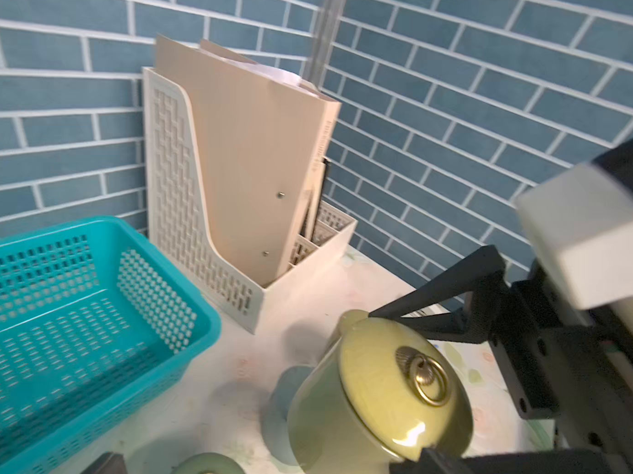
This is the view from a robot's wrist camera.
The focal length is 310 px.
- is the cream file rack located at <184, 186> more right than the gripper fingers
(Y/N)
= N.
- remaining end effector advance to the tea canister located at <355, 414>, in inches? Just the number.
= 1.3
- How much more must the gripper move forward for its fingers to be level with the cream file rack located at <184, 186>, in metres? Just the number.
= 0.396
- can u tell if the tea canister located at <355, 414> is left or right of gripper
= right
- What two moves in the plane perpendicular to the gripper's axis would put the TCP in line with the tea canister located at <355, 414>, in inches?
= 1.5 to the right, 0.9 down
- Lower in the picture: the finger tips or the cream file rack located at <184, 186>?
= The finger tips.
